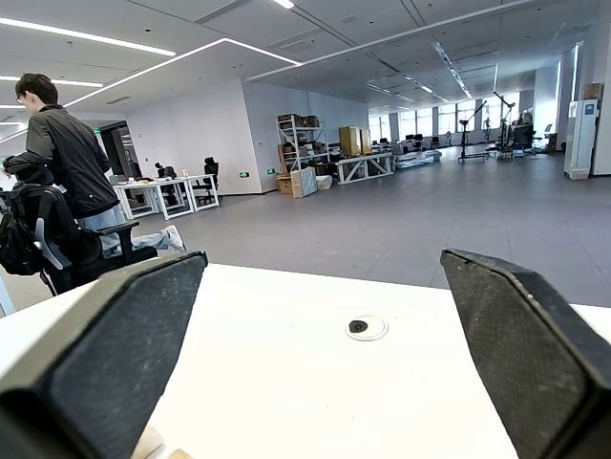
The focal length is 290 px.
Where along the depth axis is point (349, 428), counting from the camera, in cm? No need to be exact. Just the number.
27

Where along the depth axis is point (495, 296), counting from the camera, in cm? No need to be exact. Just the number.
7

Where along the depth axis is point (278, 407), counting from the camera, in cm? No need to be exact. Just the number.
30

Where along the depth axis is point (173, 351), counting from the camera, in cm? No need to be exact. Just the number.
8

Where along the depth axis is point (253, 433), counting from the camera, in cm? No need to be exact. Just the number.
28

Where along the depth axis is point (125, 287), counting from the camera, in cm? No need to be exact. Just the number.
6

